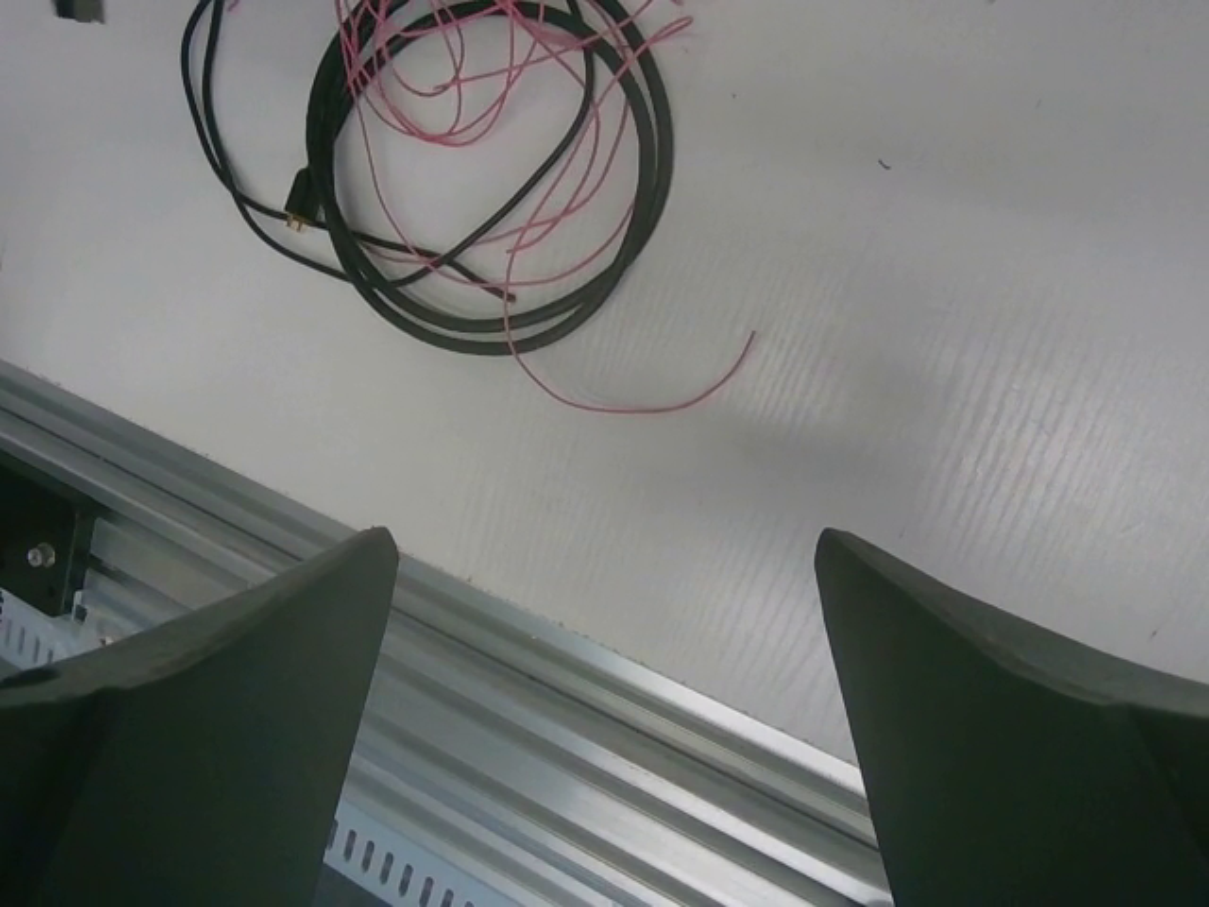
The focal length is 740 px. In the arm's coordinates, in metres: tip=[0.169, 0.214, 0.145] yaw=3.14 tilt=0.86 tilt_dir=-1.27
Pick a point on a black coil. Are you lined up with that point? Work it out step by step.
Black coil: pixel (660, 142)
Spot straight below the gripper: (721, 483)
Error right in the image ≈ -0.022 m
Error up in the image ≈ 0.124 m
Image right, in the arm's axes = (cos(yaw), sin(yaw)) = (cos(3.14), sin(3.14)) = (-1.000, 0.002)
Image up, in the arm's axes = (-sin(yaw), cos(yaw)) = (-0.002, -1.000)
Move = error right × image right + error up × image up = -0.022 × (-1.000, 0.002) + 0.124 × (-0.002, -1.000) = (0.022, -0.124) m
Target = tip + move = (0.169, 0.214) + (0.022, -0.124) = (0.191, 0.090) m
Length of the move = √(0.022² + (-0.124)²) = 0.126 m
Lined up (within 0.02 m)? 0.126 ≥ 0.02, so no
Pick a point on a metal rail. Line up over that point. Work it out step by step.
Metal rail: pixel (567, 662)
Spot straight below the gripper: (721, 483)
Error right in the image ≈ -0.064 m
Error up in the image ≈ -0.077 m
Image right, in the arm's axes = (cos(yaw), sin(yaw)) = (cos(3.14), sin(3.14)) = (-1.000, 0.002)
Image up, in the arm's axes = (-sin(yaw), cos(yaw)) = (-0.002, -1.000)
Move = error right × image right + error up × image up = -0.064 × (-1.000, 0.002) + (-0.077) × (-0.002, -1.000) = (0.064, 0.077) m
Target = tip + move = (0.169, 0.214) + (0.064, 0.077) = (0.233, 0.291) m
Length of the move = √(0.064² + 0.077²) = 0.100 m
Lined up before moving (within 0.02 m)? 0.100 ≥ 0.02, so no
